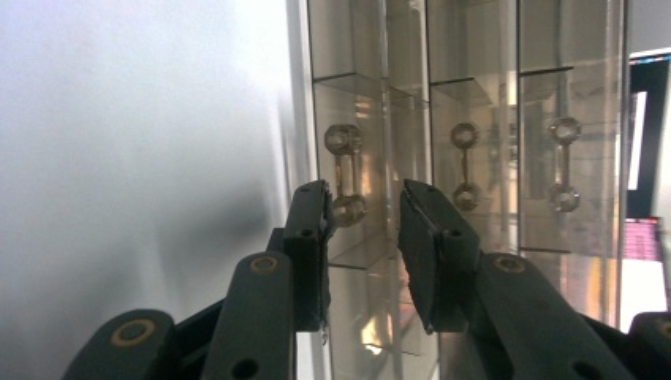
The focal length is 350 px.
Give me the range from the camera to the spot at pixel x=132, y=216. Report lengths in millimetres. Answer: 78 mm, roughly.
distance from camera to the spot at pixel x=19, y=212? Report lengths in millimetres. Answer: Estimated at 61 mm.
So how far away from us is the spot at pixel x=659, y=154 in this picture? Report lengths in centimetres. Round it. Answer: The depth is 131 cm.
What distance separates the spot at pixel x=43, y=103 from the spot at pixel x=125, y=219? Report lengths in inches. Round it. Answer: About 1 in.
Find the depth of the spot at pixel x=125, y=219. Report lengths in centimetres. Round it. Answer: Around 8 cm.
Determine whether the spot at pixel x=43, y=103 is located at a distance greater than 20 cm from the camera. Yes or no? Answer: no
